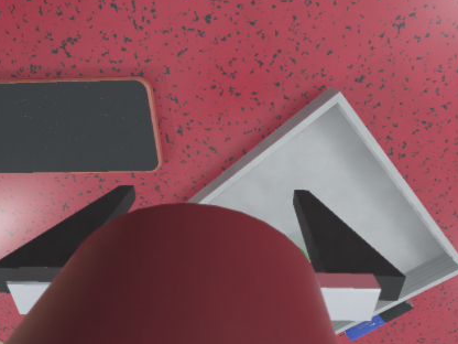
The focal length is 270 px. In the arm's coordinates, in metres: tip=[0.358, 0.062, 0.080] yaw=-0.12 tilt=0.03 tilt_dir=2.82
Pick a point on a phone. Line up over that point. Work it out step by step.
Phone: pixel (61, 125)
Where the gripper would land: (228, 130)
Offset right in the image ≈ -0.127 m
Offset up in the image ≈ 0.001 m
Image right, in the arm's axes = (cos(yaw), sin(yaw)) = (cos(-0.12), sin(-0.12)) = (0.993, -0.120)
Image up, in the arm's axes = (-sin(yaw), cos(yaw)) = (0.120, 0.993)
Move = offset right × image right + offset up × image up = -0.127 × (0.993, -0.120) + 0.001 × (0.120, 0.993) = (-0.126, 0.016) m
Goal = tip + move = (0.358, 0.062) + (-0.126, 0.016) = (0.232, 0.078) m
Length of the move = √((-0.126)² + 0.016²) = 0.127 m
Lined up before moving (within 0.02 m)? 0.127 ≥ 0.02, so no
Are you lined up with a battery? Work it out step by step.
Battery: pixel (379, 320)
Where the gripper would land: (228, 130)
Offset right in the image ≈ 0.150 m
Offset up in the image ≈ -0.179 m
Image right, in the arm's axes = (cos(yaw), sin(yaw)) = (cos(-0.12), sin(-0.12)) = (0.993, -0.120)
Image up, in the arm's axes = (-sin(yaw), cos(yaw)) = (0.120, 0.993)
Move = offset right × image right + offset up × image up = 0.150 × (0.993, -0.120) + (-0.179) × (0.120, 0.993) = (0.127, -0.196) m
Goal = tip + move = (0.358, 0.062) + (0.127, -0.196) = (0.485, -0.134) m
Length of the move = √(0.127² + (-0.196)²) = 0.234 m
Lined up (within 0.02 m)? 0.234 ≥ 0.02, so no
